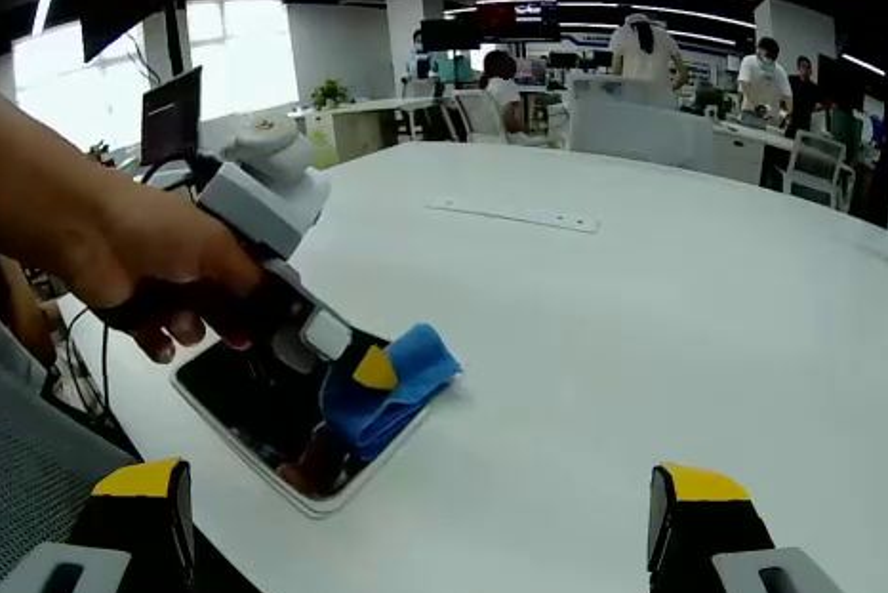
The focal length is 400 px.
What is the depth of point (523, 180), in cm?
79.7
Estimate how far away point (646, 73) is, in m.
1.564
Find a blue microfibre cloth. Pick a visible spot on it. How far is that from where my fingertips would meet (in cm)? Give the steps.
Where the fingertips would meet: at (428, 453), depth ≈ 12.8 cm
Blue microfibre cloth: at (366, 416), depth ≈ 26.8 cm
Ahead = object depth − fingertip depth = 26.8 − 12.8 = 14.0 cm
Right of the fingertips ≈ -3.1 cm
Down from the fingertips ≈ 3.3 cm
Distance = √(ahead² + right² + down²) = √(14.0² + (-3.1)² + 3.3²) = 14.7 cm
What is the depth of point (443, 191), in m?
0.761
